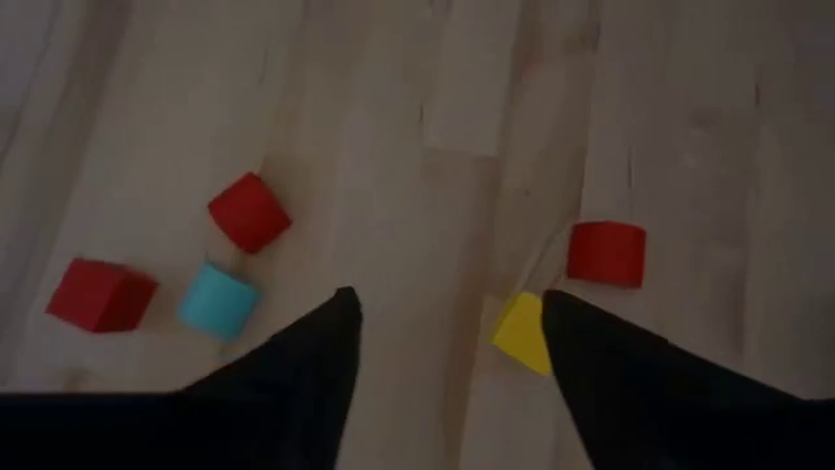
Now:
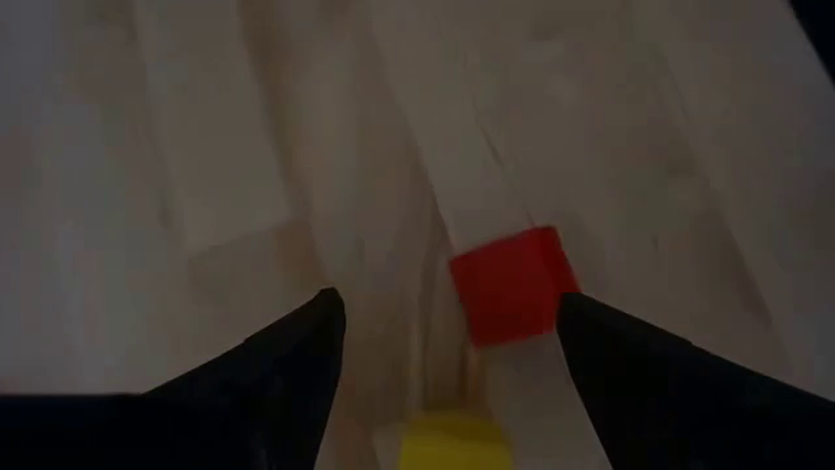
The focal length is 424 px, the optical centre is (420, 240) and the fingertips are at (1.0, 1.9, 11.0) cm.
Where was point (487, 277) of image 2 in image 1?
[592, 240]
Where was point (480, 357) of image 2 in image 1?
[566, 283]
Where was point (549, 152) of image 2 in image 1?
[662, 190]
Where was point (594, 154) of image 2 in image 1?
[688, 204]
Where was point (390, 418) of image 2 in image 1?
[501, 293]
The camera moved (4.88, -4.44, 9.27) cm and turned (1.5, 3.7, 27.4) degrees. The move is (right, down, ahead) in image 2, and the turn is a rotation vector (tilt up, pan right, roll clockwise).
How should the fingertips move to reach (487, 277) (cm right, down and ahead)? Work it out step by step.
Same point in image 1: (592, 240)
Lens distortion: small
Corrected for the turn = (592, 240) rotated by (-1.5, -3.7, -27.4) degrees = (545, 180)
Parallax in y = 180 − 277 = -97 px
Pixels from centre = 180 − 240 = -60 px
Depth = (focal length × move down − pixels from centre × move ahead) ÷ parallax = (424 × (-4.44) − (-60) × 9.27) ÷ (-97) = (-1882.56 − (-556.2)) ÷ (-97) = -1326.36 ÷ (-97) = 13.7 cm
Right of the camera = (x − centre x) × depth ÷ focal length = (487 − 420) × 13.7 ÷ 424 = 2.2 cm
Down from the camera = (y − centre y) × depth ÷ focal length = (277 − 240) × 13.7 ÷ 424 = 1.2 cm
From the fingertips = (right, down, depth) − fingertips = (2.2, 1.2, 13.7) − (1.0, 1.9, 11.0) = (1.2, -0.7, 2.7) cm
Between the fingers? no
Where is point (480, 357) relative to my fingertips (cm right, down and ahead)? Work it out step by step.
Same point in image 1: (566, 283)
Lens distortion: small
Corrected for the turn = (566, 283) rotated by (-1.5, -3.7, -27.4) degrees = (543, 228)
Parallax in y = 228 − 357 = -129 px
Pixels from centre = 228 − 240 = -12 px
Depth = (focal length × move down − pixels from centre × move ahead) ÷ parallax = (424 × (-4.44) − (-12) × 9.27) ÷ (-129) = (-1882.56 − (-111.24)) ÷ (-129) = -1771.32 ÷ (-129) = 13.7 cm
Right of the camera = (x − centre x) × depth ÷ focal length = (480 − 420) × 13.7 ÷ 424 = 1.9 cm
Down from the camera = (y − centre y) × depth ÷ focal length = (357 − 240) × 13.7 ÷ 424 = 3.8 cm
From the fingertips = (right, down, depth) − fingertips = (1.9, 3.8, 13.7) − (1.0, 1.9, 11.0) = (0.9, 1.9, 2.7) cm
Between the fingers? no
